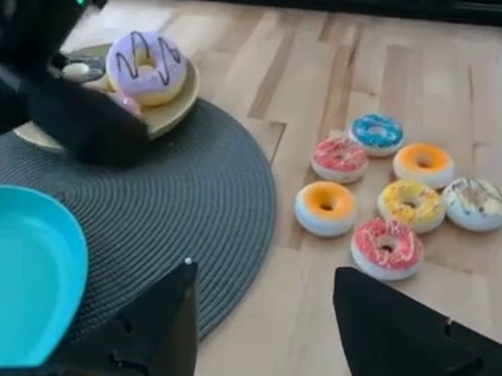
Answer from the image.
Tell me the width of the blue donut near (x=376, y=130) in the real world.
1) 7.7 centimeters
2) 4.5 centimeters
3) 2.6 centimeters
2
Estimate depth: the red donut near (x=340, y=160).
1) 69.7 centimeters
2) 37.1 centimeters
2
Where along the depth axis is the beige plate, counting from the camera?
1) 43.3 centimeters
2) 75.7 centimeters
1
